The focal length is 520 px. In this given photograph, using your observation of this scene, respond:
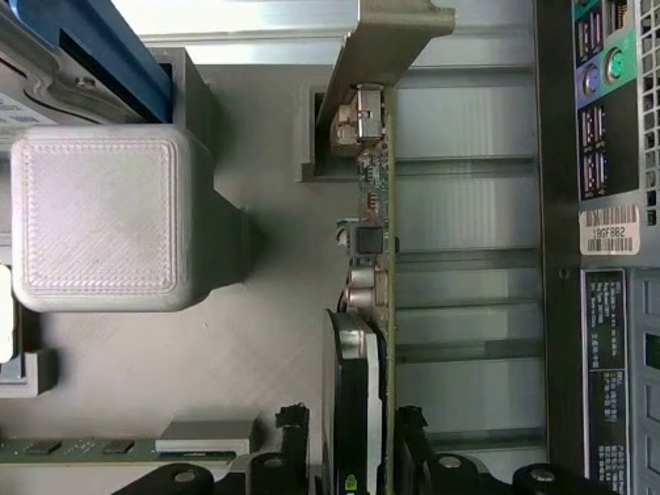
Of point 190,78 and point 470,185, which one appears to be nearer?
point 190,78

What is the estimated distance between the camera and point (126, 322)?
21.6 cm

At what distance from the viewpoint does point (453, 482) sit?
9.5 cm

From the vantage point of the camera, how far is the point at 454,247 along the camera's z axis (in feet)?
0.751

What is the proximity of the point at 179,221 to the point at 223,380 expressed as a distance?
0.155 meters

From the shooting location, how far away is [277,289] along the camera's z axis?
0.220 meters

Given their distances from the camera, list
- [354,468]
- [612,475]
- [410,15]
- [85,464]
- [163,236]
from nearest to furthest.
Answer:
[163,236]
[410,15]
[354,468]
[85,464]
[612,475]

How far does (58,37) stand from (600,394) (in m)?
0.222

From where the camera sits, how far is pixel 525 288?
0.229m

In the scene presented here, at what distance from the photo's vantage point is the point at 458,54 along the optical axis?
230 mm

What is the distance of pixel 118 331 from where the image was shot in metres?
0.216

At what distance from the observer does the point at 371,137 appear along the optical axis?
5.59 inches

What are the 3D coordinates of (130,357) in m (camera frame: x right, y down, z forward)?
(-0.085, 0.047, 0.216)

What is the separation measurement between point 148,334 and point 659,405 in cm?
20.5

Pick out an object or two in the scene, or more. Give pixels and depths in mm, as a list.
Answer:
- silver metal end bracket (386, 19): 100 mm
- gpu (366, 247): 148 mm
- grey plastic fixture (247, 324): 219 mm

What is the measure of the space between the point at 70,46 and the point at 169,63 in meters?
0.073

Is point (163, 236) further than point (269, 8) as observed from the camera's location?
No

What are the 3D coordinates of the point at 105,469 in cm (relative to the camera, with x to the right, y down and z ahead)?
(-9.6, 9.5, 21.4)
